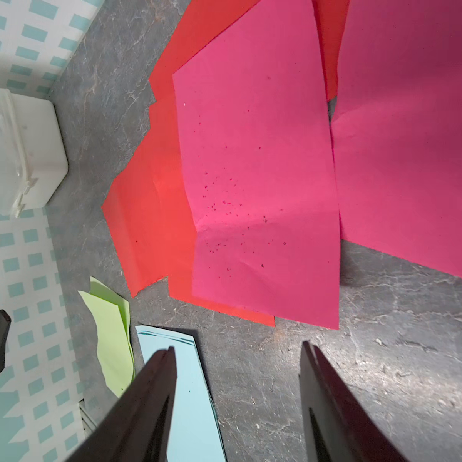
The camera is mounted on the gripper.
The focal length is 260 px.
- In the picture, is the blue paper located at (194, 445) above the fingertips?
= no
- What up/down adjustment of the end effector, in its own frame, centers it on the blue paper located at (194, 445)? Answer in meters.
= 0.30 down
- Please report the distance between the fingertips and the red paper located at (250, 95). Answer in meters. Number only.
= 0.18
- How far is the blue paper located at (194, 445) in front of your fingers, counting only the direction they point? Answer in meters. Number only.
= 0.12
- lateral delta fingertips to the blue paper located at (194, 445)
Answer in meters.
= 0.05 left
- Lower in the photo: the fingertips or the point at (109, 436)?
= the point at (109, 436)
